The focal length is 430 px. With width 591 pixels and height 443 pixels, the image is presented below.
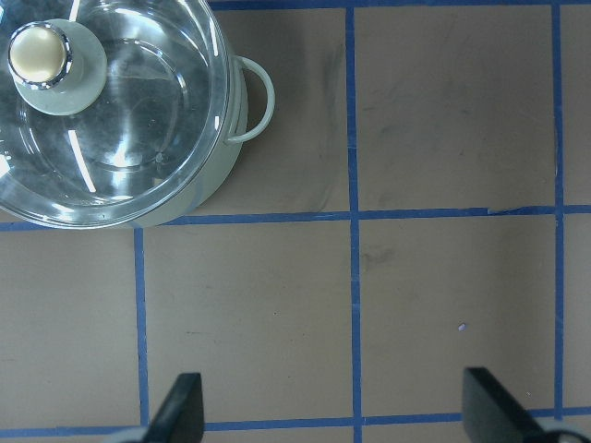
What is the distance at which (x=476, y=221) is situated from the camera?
19.03 inches

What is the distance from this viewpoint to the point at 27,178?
0.360m

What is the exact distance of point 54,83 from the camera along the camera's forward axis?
0.283m

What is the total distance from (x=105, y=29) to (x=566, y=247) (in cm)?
53.1

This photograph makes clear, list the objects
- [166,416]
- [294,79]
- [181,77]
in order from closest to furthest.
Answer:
[166,416] → [181,77] → [294,79]

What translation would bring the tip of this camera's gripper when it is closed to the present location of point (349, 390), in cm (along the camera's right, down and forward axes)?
(4.5, 13.7, 32.8)

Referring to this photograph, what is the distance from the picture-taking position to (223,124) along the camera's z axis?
1.133ft

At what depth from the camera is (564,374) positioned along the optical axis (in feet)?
1.613

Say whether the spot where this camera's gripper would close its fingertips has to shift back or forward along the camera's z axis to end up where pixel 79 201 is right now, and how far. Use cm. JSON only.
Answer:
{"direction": "forward", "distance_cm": 20.2}

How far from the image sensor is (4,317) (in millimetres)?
476

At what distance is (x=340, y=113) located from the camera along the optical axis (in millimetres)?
476

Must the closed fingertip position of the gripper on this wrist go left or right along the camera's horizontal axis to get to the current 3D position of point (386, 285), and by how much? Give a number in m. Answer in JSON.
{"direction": "right", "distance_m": 0.086}

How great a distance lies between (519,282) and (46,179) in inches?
19.51

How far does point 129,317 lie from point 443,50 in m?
0.462

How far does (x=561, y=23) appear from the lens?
477 mm

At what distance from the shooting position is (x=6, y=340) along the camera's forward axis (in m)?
0.477

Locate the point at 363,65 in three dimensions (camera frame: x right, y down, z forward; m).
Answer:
(0.069, -0.170, 0.474)

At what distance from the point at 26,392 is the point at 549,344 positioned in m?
0.601

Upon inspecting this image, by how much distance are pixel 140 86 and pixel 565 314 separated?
0.514 m

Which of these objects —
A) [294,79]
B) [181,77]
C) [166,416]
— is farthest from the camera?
[294,79]

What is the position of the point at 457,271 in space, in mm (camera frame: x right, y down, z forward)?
(178, 60, 485)

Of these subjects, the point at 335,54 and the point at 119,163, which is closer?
the point at 119,163

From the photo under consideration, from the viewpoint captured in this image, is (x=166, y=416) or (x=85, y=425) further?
(x=85, y=425)

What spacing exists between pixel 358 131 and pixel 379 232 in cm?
11.5

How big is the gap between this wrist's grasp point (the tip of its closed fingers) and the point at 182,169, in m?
0.241

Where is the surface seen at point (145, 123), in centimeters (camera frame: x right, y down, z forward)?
(-13.8, -8.5, 37.9)

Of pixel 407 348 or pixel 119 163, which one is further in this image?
pixel 407 348
